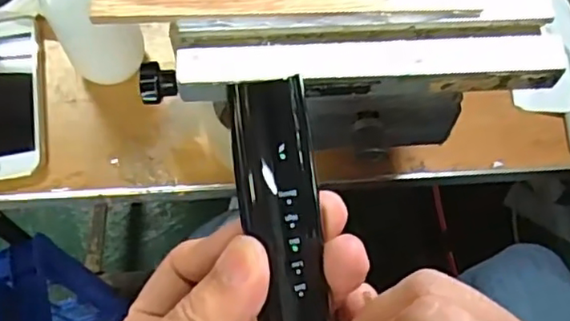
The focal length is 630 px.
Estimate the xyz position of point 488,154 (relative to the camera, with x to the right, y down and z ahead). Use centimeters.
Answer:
(17.1, -0.5, 52.4)

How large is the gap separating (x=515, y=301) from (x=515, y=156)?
14.0cm

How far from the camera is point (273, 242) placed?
0.210 metres

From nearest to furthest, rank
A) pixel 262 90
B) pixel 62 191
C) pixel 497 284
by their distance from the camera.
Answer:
pixel 262 90, pixel 62 191, pixel 497 284

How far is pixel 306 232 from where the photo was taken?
8.22 inches

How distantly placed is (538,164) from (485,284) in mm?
137

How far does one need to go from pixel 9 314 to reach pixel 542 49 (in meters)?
0.597

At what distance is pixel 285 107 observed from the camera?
0.206 meters

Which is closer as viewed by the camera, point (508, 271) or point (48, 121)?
point (48, 121)

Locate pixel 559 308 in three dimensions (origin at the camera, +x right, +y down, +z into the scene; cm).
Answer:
(24.5, 13.2, 56.1)

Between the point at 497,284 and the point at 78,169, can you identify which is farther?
the point at 497,284

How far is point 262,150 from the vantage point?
0.207m

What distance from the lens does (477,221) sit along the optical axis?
1.193 meters

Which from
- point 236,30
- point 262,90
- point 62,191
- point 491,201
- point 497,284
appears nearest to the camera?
point 262,90

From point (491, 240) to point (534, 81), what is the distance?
94.9 cm

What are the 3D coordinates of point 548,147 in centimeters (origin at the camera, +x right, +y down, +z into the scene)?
(22.3, -1.1, 52.9)

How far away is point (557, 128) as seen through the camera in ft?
1.739

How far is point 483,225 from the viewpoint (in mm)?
1196

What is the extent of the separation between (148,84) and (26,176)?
0.766ft

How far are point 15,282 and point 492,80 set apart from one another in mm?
584

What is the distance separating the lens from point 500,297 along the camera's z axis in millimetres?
585

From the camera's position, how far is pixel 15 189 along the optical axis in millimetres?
514

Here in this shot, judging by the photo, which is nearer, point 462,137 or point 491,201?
point 462,137
